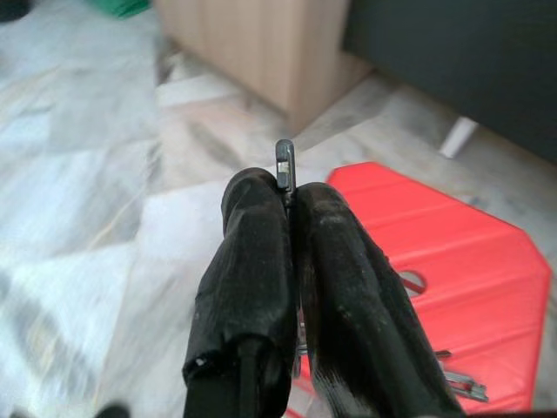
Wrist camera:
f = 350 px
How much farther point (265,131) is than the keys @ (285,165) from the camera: 97.4 centimeters.
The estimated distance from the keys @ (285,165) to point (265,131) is 99.8 centimeters.
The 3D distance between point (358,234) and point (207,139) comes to 102.4 centimeters.
